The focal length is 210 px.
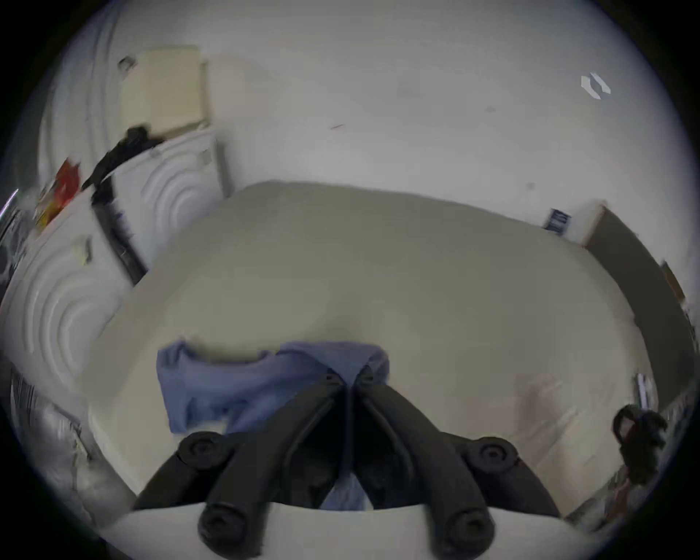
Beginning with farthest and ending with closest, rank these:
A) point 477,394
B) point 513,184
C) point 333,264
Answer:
point 513,184, point 333,264, point 477,394

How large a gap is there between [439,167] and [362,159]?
34.1 cm

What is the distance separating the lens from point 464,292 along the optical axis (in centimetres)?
48.7

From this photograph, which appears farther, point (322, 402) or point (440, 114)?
point (440, 114)

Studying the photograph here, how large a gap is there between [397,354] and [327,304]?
18.8 centimetres

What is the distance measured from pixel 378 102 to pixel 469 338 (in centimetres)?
88.5

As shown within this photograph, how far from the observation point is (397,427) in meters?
0.062

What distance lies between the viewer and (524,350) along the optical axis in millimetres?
348

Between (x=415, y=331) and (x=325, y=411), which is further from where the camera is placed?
(x=415, y=331)

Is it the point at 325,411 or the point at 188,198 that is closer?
the point at 325,411

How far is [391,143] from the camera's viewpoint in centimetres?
73.3

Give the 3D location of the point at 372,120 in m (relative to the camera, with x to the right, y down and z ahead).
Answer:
(0.088, -0.657, 0.678)

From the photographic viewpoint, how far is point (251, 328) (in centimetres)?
40.3

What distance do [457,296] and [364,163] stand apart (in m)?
0.672

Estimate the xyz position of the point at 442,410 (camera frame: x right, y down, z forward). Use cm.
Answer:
(15.7, 22.1, 28.6)

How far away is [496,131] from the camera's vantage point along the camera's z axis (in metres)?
0.604

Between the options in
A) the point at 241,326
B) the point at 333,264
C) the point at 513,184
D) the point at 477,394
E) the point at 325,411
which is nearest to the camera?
the point at 325,411

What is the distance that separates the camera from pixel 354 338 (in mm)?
395

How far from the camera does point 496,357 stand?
0.349 meters

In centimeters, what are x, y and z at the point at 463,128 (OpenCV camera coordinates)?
(48.0, -64.9, 63.8)

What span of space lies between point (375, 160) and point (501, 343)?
81.6 centimetres

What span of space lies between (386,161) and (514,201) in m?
0.700

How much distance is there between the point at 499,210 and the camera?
0.847m
